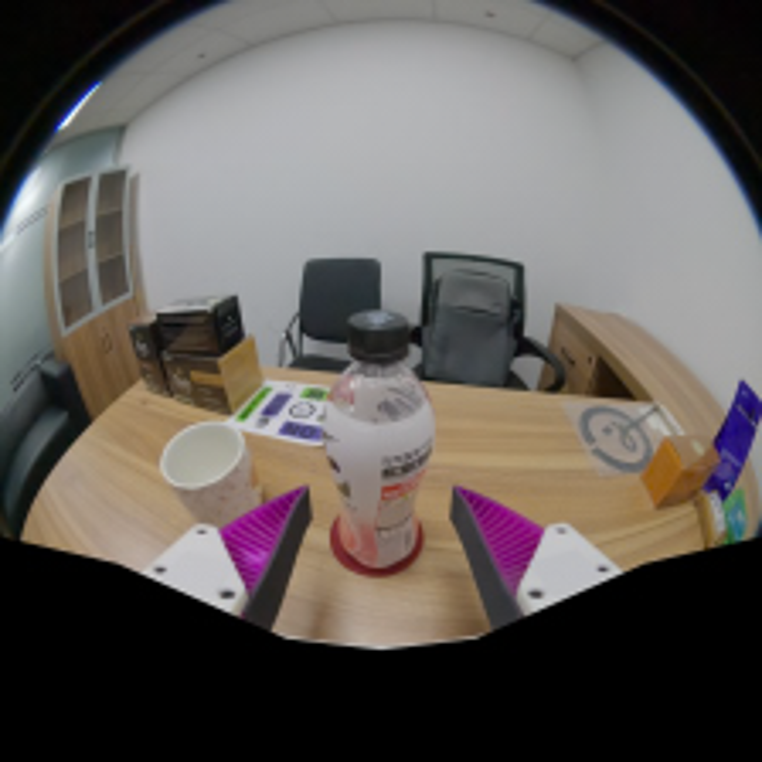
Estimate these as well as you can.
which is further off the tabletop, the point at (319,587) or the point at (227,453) the point at (227,453)
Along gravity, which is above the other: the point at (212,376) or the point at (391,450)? the point at (391,450)
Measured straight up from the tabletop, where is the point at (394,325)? about 8.4in
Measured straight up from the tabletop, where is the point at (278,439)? about 0.0in
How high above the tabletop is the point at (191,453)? about 2.6in
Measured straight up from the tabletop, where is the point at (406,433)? about 6.5in
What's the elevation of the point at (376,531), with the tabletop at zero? about 3.0in
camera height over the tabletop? about 10.3in
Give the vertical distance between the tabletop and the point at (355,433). about 6.5in
